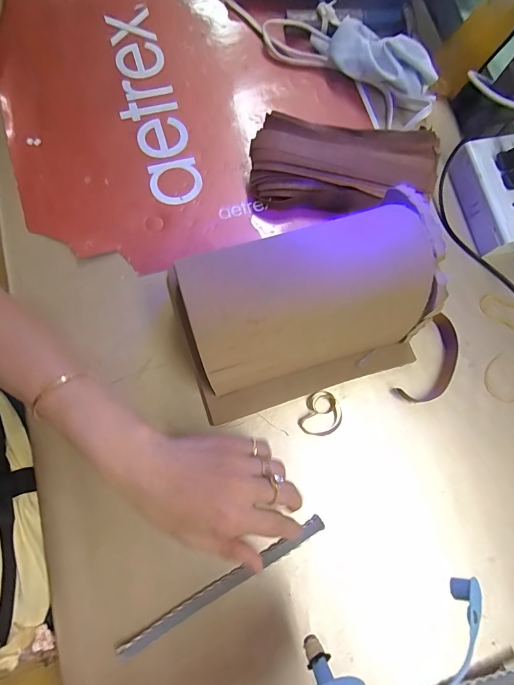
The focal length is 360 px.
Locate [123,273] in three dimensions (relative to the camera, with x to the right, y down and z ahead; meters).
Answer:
(-0.135, -0.070, 0.365)

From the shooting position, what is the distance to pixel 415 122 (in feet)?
1.31

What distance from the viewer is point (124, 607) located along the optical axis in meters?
0.30

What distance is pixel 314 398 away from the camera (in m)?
0.35

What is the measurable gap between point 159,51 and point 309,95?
187mm

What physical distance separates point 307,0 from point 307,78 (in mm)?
93

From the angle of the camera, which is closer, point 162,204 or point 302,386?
point 302,386

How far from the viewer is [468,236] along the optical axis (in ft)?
1.32

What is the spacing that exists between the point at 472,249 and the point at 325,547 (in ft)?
1.13

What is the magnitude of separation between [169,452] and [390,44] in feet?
1.57

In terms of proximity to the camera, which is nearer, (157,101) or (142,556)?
(142,556)

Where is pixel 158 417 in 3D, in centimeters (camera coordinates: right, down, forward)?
(-9.2, 7.0, 33.8)

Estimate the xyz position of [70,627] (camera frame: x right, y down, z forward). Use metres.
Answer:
(-0.155, 0.238, 0.301)

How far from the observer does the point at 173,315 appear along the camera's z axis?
1.169 feet

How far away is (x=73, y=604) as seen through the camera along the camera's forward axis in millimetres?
304

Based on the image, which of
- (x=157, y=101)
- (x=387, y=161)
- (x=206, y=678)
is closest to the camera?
(x=206, y=678)

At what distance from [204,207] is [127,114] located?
0.14m

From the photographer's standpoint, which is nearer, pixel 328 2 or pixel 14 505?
pixel 14 505

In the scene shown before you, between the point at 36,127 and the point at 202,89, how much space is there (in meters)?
0.19

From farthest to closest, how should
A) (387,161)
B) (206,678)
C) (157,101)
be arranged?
(157,101) → (387,161) → (206,678)

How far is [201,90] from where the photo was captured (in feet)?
1.37

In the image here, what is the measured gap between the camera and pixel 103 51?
1.397 feet

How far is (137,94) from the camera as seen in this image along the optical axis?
0.41 meters
